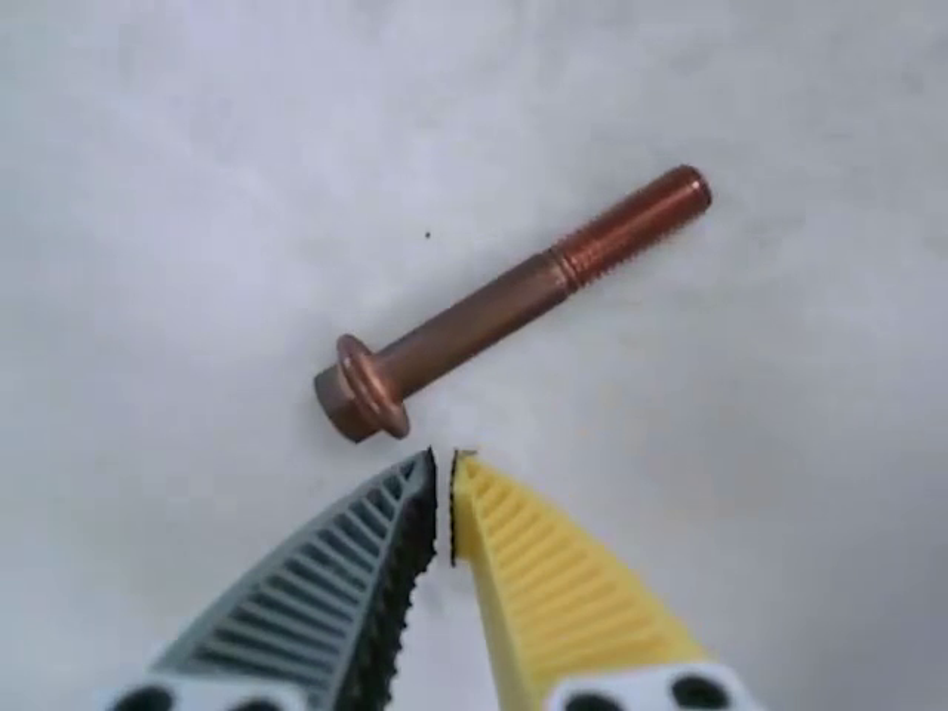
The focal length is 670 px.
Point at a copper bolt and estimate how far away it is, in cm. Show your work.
Position in the image: (504, 302)
Edges: (325, 409), (662, 239)
Span in the image = sqrt((662 - 325)^2 + (409 - 239)^2) = 377 px
Real span: about 6.5 cm
Distance from the camera = focal length * real span / span in the image = 670 * 6.5 / 377 = 11.6 cm
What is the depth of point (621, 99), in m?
0.109
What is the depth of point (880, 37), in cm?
10.5
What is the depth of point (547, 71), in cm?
10.7
